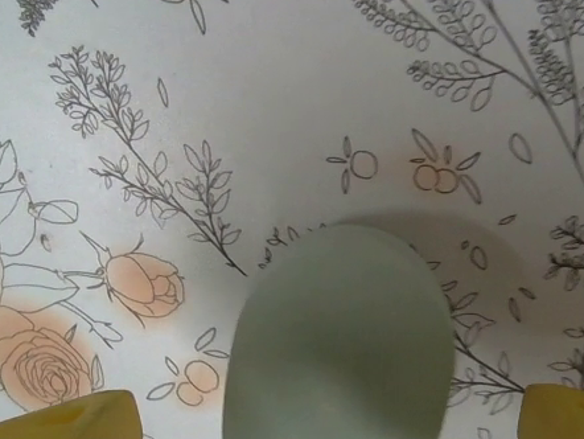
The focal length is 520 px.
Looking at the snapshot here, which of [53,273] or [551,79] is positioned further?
[53,273]

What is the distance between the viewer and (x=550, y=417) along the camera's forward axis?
80 mm

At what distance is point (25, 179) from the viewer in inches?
4.69

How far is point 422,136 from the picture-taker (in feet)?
0.329

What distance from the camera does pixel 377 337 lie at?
8.6 cm

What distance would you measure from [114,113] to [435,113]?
66 mm

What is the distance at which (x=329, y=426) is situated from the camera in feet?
0.287

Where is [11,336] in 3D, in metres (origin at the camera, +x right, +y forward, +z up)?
(-0.070, 0.132, -0.029)

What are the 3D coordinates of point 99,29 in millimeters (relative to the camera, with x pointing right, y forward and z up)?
(-39, 106, 39)

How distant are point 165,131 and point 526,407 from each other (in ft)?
0.289

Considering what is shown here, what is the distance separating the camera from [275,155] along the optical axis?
0.107m

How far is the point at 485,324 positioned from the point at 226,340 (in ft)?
0.192

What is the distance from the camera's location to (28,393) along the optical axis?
0.448 feet

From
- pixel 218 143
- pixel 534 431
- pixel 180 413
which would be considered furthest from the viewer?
pixel 180 413

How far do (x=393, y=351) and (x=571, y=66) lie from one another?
0.061m

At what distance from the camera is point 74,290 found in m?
0.125

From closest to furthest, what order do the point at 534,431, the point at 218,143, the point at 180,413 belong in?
the point at 534,431
the point at 218,143
the point at 180,413

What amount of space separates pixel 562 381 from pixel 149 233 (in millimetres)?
97

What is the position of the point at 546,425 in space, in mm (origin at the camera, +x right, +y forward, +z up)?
(42, 82, -34)

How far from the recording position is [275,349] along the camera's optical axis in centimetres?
9.0

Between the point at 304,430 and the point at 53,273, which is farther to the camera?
the point at 53,273
